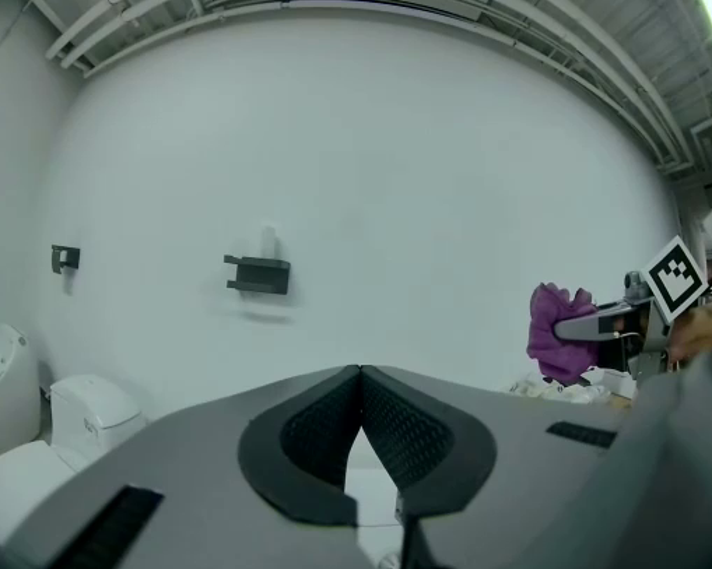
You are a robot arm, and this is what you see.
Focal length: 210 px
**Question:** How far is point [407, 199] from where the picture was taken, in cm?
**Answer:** Point [407, 199] sits about 62cm away.

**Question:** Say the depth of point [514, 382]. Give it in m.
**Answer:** Close to 0.65m.

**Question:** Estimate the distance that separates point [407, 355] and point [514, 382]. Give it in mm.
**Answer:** Around 456mm, point to point.

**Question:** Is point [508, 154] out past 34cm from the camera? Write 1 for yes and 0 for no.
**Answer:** 1

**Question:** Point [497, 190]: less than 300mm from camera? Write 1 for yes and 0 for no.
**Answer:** 0

